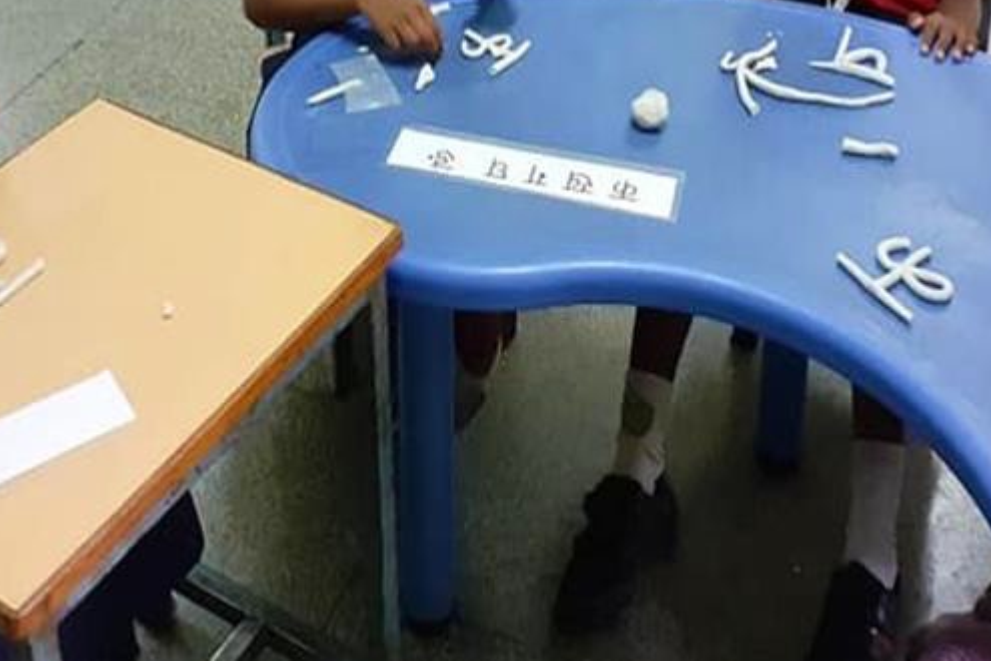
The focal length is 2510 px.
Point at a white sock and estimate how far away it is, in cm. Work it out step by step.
Location: (875, 509)
Opposite edges: (873, 575), (877, 441)
Span in pixels = √((877 - 873)² + (575 - 441)²) = 134 px
Actual span ≈ 12.1 cm
Depth = focal length · actual span / span in pixels = 2510 · 12.1 / 134 = 226.6 cm
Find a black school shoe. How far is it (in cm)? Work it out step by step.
Location: (615, 551)
Opposite edges: (567, 633), (661, 475)
Span in pixels = √((661 - 567)² + (633 - 475)²) = 184 px
Actual span ≈ 17.2 cm
Depth = focal length · actual span / span in pixels = 2510 · 17.2 / 184 = 234.6 cm
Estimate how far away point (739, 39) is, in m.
2.191
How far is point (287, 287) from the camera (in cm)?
185.3
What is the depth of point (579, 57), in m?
2.163
